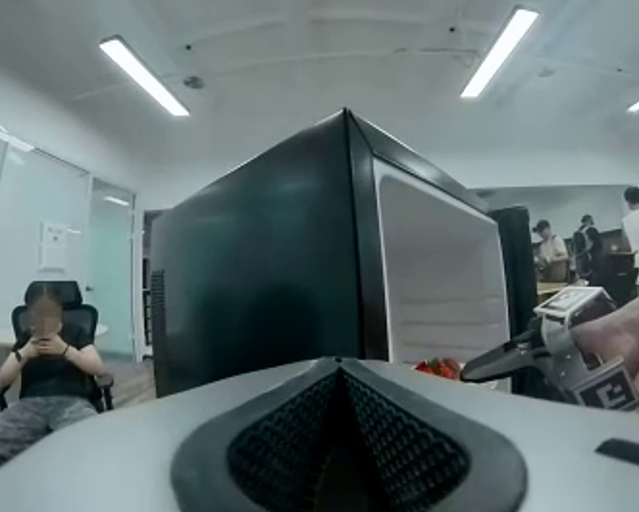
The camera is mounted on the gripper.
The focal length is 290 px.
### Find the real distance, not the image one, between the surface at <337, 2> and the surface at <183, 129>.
2.70 meters

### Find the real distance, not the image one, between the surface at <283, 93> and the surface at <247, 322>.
4.12 meters

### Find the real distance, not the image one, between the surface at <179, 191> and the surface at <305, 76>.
2.28 meters

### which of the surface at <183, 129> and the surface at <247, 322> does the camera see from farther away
the surface at <183, 129>

